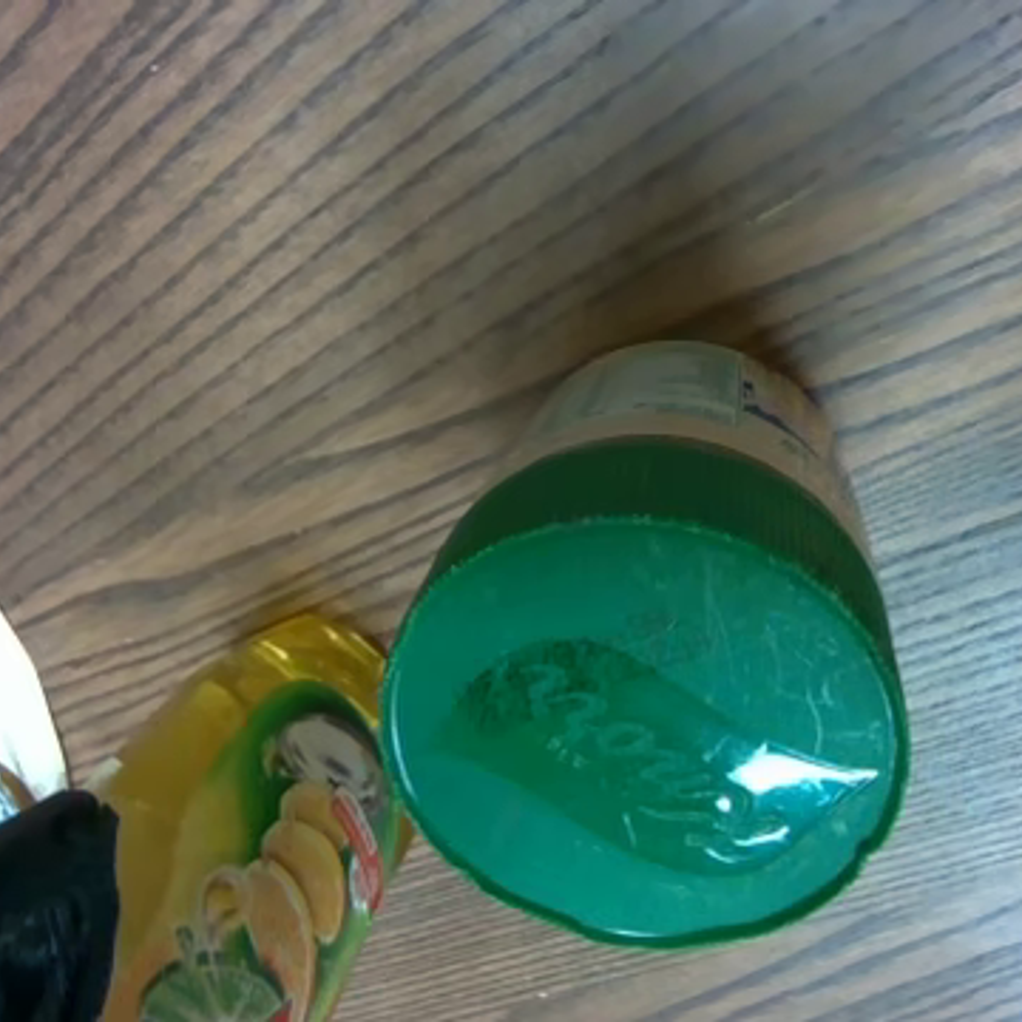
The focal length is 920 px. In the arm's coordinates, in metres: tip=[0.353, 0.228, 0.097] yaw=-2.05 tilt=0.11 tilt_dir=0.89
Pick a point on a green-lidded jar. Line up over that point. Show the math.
Green-lidded jar: at (645, 719)
Going straight down, the gripper lands at: (619, 727)
Offset right in the picture ≈ 0.003 m
Offset up in the picture ≈ 0.001 m
Picture right, in the arm's axes = (cos(yaw), sin(yaw)) = (cos(-2.05), sin(-2.05)) = (-0.461, -0.887)
Picture up, in the arm's axes = (-sin(yaw), cos(yaw)) = (0.887, -0.461)
Move = offset right × picture right + offset up × picture up = 0.003 × (-0.461, -0.887) + 0.001 × (0.887, -0.461) = (0.000, -0.003) m
Target = tip + move = (0.353, 0.228) + (0.000, -0.003) = (0.353, 0.225) m
Length of the move = √(0.000² + (-0.003)²) = 0.003 m
Already lined up (within 0.02 m)? 0.003 < 0.02, so yes
